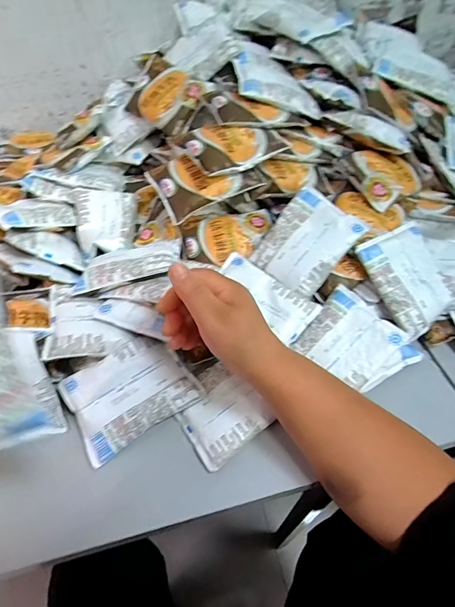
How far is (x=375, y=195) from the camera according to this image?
0.488 m

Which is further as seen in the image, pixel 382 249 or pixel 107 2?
pixel 107 2

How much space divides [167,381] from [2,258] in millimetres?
241

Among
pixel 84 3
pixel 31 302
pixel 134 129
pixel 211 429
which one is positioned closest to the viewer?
pixel 211 429

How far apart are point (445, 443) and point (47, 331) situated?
0.461m

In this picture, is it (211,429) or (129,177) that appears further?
(129,177)

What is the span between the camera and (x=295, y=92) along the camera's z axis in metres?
0.512

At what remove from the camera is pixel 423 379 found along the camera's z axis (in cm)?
45.1

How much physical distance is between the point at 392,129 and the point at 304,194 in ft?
0.558

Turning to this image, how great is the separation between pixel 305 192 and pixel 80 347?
328 mm

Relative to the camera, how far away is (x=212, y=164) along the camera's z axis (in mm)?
451

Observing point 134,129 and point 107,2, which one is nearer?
point 134,129

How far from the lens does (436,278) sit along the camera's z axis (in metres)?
0.452

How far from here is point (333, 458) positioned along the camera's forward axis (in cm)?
31.6

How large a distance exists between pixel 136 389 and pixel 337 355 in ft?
0.734

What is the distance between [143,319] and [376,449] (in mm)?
260

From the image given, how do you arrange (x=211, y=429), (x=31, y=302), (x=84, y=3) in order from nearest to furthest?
(x=211, y=429)
(x=31, y=302)
(x=84, y=3)

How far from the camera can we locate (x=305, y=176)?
0.505 metres

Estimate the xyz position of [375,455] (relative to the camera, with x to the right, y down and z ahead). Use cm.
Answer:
(12.3, 12.6, 31.0)

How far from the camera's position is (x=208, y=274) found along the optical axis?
0.344 meters

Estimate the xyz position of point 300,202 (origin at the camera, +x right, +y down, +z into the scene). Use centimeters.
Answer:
(9.3, -12.8, 47.4)

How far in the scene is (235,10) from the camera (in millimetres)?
644

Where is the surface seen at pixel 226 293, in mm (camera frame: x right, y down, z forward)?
(-1, -9, 333)
